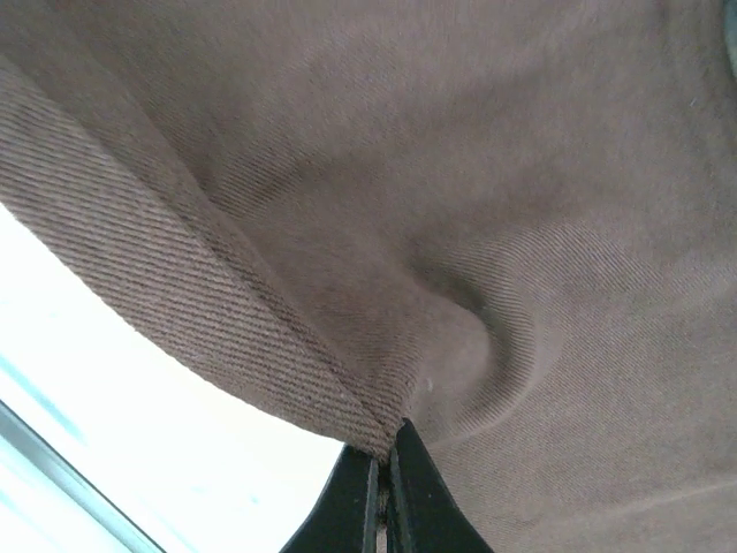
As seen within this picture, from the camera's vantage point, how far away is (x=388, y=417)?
88 millimetres

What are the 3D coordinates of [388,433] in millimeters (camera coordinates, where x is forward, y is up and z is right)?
(84, -29, 3)

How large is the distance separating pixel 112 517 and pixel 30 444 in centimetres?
5.2

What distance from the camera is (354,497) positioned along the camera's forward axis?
0.063m

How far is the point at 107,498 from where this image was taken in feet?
0.696

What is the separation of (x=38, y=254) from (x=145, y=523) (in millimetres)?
137

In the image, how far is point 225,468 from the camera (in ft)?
0.679

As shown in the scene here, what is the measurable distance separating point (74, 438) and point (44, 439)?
1.5cm

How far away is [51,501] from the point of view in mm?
211

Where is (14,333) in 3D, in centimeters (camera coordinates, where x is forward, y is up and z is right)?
(18.3, -2.3, -14.7)

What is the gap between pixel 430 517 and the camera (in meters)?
0.057

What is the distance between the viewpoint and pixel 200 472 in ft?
0.680

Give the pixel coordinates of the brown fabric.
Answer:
(380, 289)

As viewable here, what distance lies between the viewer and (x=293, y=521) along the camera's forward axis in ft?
0.710

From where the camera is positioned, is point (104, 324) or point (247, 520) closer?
point (104, 324)

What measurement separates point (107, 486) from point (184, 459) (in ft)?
0.136

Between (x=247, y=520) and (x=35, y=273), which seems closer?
(x=35, y=273)
